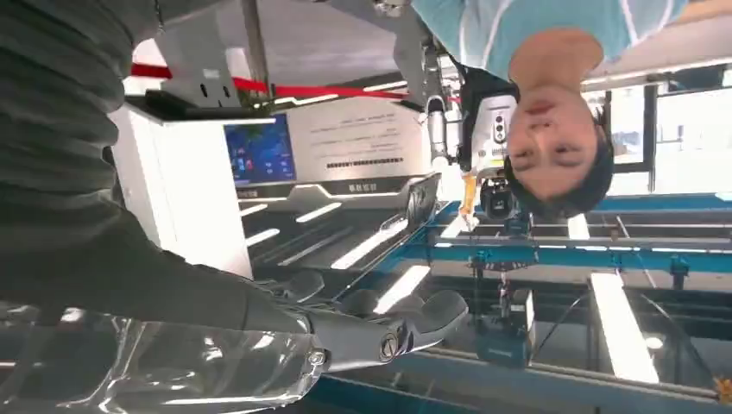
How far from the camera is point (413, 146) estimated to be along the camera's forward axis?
26.705ft

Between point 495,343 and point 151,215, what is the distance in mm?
2979

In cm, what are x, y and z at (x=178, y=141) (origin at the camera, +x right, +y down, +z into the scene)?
(-180.0, -64.5, 355.7)

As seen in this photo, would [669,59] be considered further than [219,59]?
Yes

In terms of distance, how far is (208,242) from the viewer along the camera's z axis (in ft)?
12.36

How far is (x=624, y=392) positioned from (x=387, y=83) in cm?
709.6

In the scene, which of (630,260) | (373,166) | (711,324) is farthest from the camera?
(373,166)

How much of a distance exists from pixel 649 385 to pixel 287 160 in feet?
27.77

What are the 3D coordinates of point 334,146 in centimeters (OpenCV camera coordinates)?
(-75.3, -148.8, 882.9)

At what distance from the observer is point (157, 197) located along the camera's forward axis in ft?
10.91

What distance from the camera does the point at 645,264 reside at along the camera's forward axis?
4.04 metres

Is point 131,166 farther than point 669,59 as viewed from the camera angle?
Yes

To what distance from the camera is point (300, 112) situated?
8951mm

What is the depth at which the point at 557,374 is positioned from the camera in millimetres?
2065

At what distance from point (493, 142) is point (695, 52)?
1565mm

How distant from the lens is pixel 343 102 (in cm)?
851.0

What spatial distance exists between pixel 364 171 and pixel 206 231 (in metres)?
5.29

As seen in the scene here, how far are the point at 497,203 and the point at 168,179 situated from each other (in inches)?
114.66

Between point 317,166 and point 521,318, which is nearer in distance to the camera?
point 521,318

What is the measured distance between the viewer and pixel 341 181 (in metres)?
8.95

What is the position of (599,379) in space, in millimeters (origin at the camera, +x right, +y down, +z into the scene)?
(1264, 923, 2007)

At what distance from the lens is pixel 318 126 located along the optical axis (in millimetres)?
8866

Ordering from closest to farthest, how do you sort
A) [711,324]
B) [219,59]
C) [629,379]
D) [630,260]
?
[219,59], [629,379], [711,324], [630,260]
